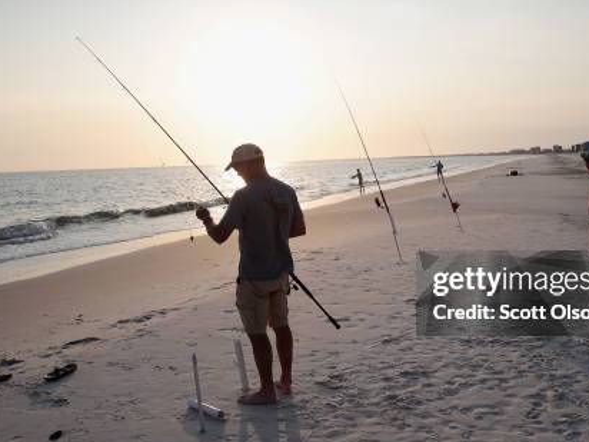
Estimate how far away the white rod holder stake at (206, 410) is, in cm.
405.9
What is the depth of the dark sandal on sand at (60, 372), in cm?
516.8
